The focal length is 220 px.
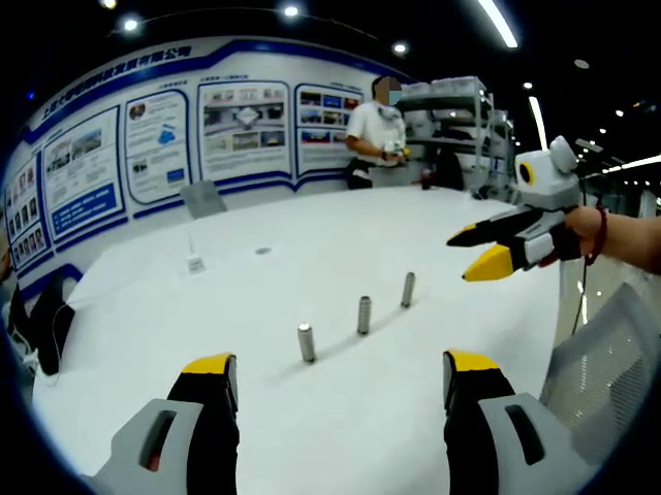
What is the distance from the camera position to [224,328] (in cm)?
27.9

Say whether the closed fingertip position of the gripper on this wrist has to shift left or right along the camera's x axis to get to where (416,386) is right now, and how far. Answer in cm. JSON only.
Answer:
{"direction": "right", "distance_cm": 8.4}

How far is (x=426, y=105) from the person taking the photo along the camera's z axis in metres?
2.193

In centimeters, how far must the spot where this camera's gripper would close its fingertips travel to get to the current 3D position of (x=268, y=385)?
14.5

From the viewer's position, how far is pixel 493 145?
231.2cm

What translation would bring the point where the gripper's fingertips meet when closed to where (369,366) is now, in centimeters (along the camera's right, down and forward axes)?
(3.5, 7.3, 11.1)

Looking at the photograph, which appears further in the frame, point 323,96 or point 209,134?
point 323,96

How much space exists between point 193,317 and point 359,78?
3108mm

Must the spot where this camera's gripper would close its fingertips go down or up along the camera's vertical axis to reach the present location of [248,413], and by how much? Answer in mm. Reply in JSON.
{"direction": "down", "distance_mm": 105}

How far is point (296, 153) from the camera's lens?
7.180 feet

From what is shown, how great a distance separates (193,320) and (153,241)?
615mm

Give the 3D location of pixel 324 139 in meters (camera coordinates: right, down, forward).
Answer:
(-0.126, -1.313, 2.303)

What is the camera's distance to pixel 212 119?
1.535 meters

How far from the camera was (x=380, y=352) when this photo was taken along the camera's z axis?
0.245m

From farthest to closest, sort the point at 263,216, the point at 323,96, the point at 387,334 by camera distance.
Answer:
the point at 323,96, the point at 263,216, the point at 387,334

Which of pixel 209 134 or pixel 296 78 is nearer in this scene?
pixel 209 134

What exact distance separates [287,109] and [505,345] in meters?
2.477

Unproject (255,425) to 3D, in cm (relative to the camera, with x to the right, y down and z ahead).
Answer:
(-7.8, 16.8, 15.3)

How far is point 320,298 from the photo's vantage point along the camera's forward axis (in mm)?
351

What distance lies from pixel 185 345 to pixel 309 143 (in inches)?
94.54

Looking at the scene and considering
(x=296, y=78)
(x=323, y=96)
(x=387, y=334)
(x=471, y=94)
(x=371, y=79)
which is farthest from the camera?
(x=371, y=79)

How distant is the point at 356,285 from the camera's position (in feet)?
1.262

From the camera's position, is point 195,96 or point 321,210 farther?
point 195,96

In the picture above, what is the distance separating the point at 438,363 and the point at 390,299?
0.464 ft

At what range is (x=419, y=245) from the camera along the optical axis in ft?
1.766

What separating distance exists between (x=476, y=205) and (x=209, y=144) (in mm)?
2220

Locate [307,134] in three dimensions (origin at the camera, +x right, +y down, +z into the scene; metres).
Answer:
(-0.314, -1.309, 2.159)
